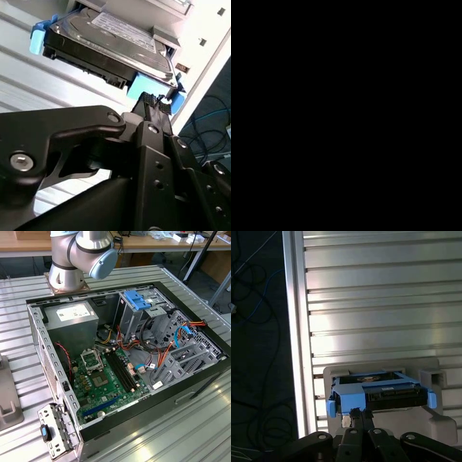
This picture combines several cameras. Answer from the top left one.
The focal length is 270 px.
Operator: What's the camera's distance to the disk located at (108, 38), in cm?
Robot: 21.0 centimeters
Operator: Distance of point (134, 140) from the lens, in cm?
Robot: 11.7 centimeters
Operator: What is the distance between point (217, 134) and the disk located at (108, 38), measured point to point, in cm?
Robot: 121.0 centimeters
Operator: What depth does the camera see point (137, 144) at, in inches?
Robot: 4.3 inches
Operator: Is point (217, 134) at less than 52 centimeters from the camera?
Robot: No
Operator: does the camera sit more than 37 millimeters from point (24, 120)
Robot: Yes
